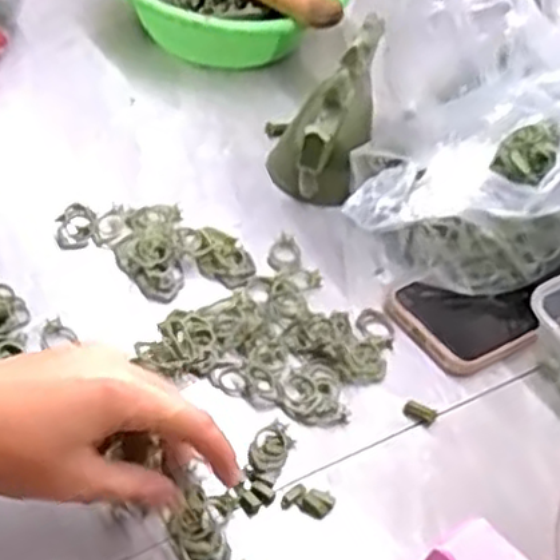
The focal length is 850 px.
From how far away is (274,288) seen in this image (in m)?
0.579

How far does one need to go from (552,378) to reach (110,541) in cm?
30.6

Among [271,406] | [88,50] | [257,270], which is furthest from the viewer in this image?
[88,50]

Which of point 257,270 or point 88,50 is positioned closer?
point 257,270

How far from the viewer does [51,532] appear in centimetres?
42.4

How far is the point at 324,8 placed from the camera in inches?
27.54

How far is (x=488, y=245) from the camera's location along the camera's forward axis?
1.983 ft

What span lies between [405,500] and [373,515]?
23 mm

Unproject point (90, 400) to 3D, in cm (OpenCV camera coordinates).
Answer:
(-8.1, 5.1, 35.3)

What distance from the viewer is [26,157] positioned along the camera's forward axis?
0.634 m

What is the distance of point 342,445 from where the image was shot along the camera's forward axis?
0.504 meters

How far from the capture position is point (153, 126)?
0.695 metres

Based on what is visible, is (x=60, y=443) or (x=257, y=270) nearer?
(x=60, y=443)

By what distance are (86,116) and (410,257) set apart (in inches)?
10.96

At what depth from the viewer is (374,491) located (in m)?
0.487

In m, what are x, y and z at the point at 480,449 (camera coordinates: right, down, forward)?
(0.120, 0.104, 0.523)

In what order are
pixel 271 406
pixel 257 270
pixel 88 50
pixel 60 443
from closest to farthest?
pixel 60 443
pixel 271 406
pixel 257 270
pixel 88 50

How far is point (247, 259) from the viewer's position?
1.943ft

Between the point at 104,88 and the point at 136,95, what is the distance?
0.092 feet

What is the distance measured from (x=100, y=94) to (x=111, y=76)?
3.3cm

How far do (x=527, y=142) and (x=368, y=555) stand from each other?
305mm

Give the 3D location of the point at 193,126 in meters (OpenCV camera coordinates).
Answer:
(-0.072, -0.121, 0.706)

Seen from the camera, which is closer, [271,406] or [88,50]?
[271,406]
